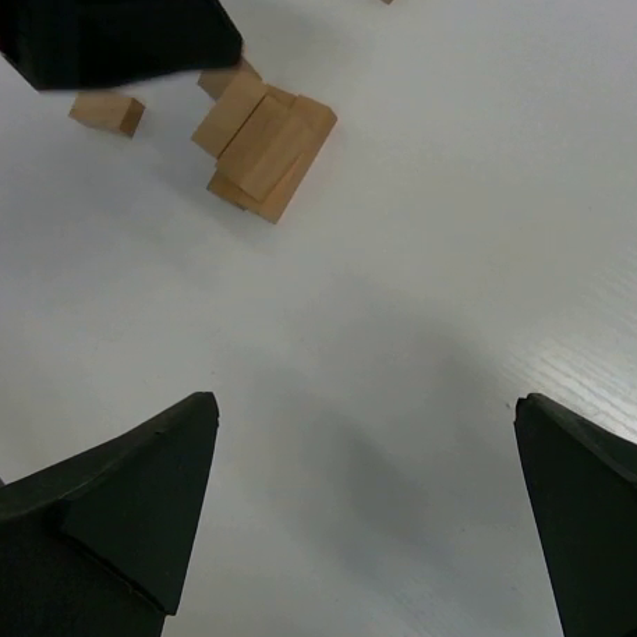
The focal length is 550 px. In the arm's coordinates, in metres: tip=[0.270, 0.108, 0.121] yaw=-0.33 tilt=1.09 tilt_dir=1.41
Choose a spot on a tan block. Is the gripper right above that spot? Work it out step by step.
Tan block: pixel (215, 82)
Where the gripper would land: (453, 423)
Offset right in the image ≈ -0.131 m
Offset up in the image ≈ 0.204 m
Image right, in the arm's axes = (cos(yaw), sin(yaw)) = (cos(-0.33), sin(-0.33)) = (0.946, -0.324)
Image up, in the arm's axes = (-sin(yaw), cos(yaw)) = (0.324, 0.946)
Move = offset right * image right + offset up * image up = -0.131 * (0.946, -0.324) + 0.204 * (0.324, 0.946) = (-0.058, 0.235) m
Goal = tip + move = (0.270, 0.108) + (-0.058, 0.235) = (0.212, 0.343) m
Length of the move = sqrt((-0.058)^2 + 0.235^2) = 0.242 m
Lined up (within 0.02 m)? 0.242 >= 0.02, so no
